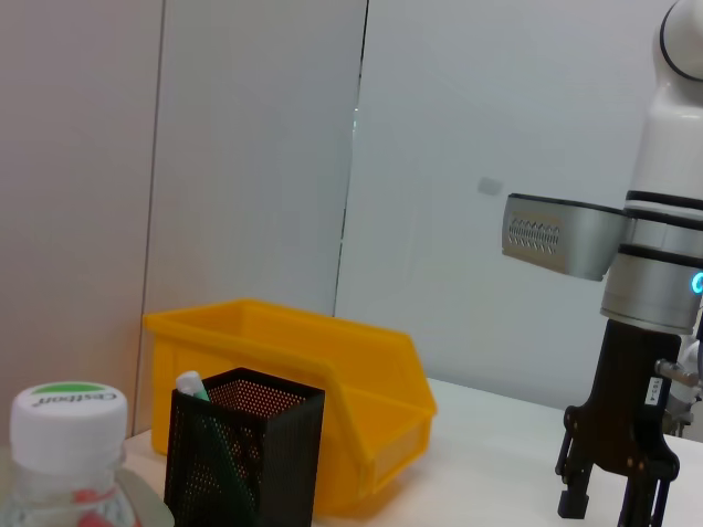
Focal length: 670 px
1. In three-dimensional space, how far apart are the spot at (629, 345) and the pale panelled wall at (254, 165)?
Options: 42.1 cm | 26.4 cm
42.1 cm
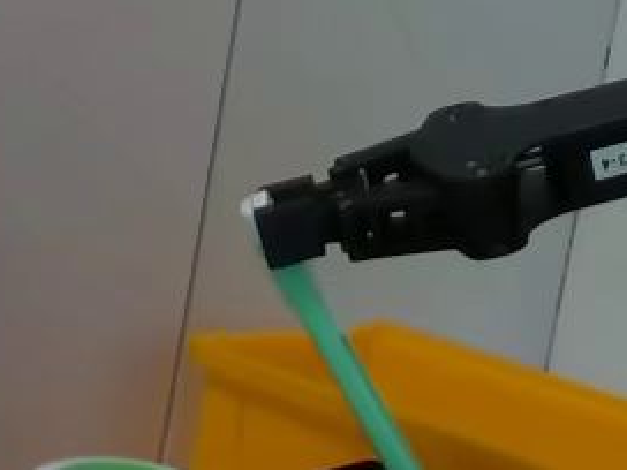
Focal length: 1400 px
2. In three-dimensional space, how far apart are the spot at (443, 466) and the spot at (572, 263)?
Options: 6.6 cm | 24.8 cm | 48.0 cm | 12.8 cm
48.0 cm
